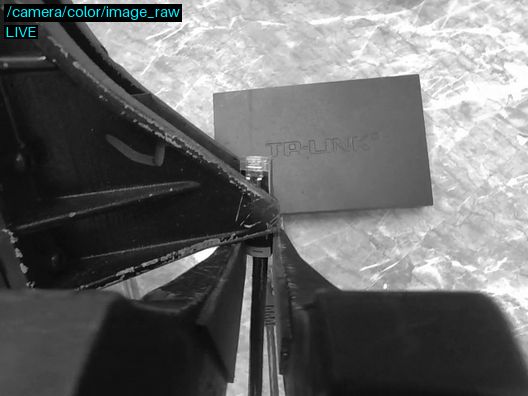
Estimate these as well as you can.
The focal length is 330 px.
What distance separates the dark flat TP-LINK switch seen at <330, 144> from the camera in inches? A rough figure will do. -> 10 inches.
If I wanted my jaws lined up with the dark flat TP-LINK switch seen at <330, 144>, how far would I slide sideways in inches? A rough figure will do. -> Right: 2 inches.
